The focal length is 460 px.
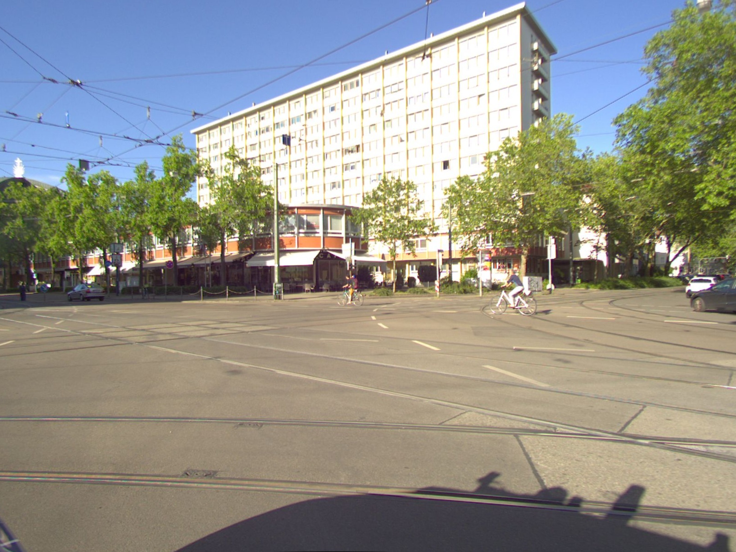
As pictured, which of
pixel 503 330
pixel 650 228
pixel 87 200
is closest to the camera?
pixel 503 330

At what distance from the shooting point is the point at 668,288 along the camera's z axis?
2720 inches

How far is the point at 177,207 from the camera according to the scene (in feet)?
145

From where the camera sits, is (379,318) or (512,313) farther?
(512,313)

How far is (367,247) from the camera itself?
47700 mm

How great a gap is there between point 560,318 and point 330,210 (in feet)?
106

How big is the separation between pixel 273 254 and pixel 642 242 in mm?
53746

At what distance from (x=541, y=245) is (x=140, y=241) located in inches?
2073

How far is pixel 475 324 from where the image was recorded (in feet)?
35.0

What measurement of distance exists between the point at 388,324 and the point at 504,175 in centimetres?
3992

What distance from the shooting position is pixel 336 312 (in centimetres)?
1389

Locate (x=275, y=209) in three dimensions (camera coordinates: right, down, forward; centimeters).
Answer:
(-722, -505, 3514)

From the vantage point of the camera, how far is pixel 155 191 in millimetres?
44058

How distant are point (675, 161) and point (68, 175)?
68.6m

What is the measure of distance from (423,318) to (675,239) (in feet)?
279

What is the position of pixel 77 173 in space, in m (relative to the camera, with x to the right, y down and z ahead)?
(-35.93, -12.32, 54.35)

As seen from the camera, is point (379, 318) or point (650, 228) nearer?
point (379, 318)

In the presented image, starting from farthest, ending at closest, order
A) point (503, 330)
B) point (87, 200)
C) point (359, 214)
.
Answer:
point (87, 200) > point (359, 214) > point (503, 330)

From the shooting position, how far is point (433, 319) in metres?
11.8

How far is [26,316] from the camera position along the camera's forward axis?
397 inches

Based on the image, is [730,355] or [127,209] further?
[127,209]

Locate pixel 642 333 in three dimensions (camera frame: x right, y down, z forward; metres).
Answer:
(5.36, 1.10, 9.43)

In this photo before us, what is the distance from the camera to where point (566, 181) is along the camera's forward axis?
154 feet
